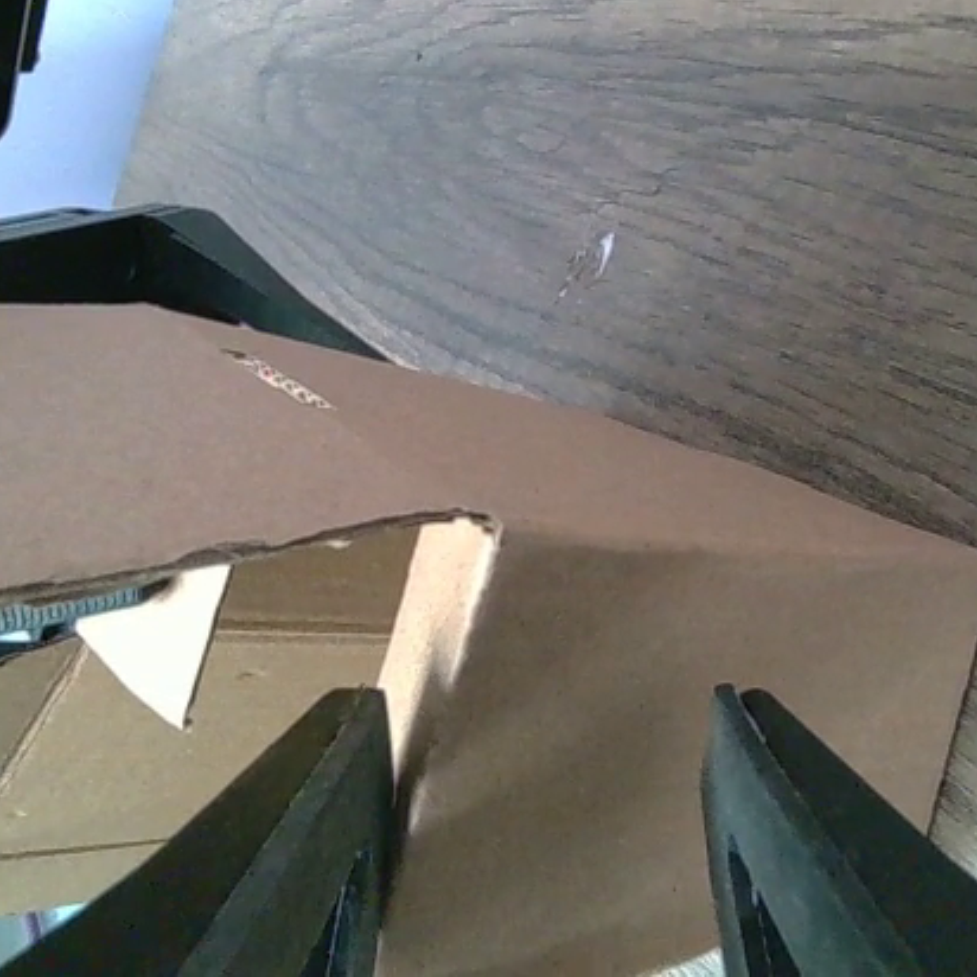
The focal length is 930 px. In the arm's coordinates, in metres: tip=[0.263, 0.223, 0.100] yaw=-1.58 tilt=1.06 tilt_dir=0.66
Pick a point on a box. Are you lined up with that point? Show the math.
Box: at (546, 575)
Where the gripper would land if lowered straight down: (549, 741)
Error right in the picture ≈ 0.010 m
Error up in the picture ≈ 0.015 m
Picture right, in the arm's axes = (cos(yaw), sin(yaw)) = (cos(-1.58), sin(-1.58)) = (-0.009, -1.000)
Picture up, in the arm's axes = (-sin(yaw), cos(yaw)) = (1.000, -0.009)
Move = error right × picture right + error up × picture up = 0.010 × (-0.009, -1.000) + 0.015 × (1.000, -0.009) = (0.015, -0.010) m
New position = tip + move = (0.263, 0.223) + (0.015, -0.010) = (0.278, 0.213) m
Length of the move = √(0.015² + (-0.010)²) = 0.018 m
Lined up (within 0.02 m)? 0.018 < 0.02, so yes
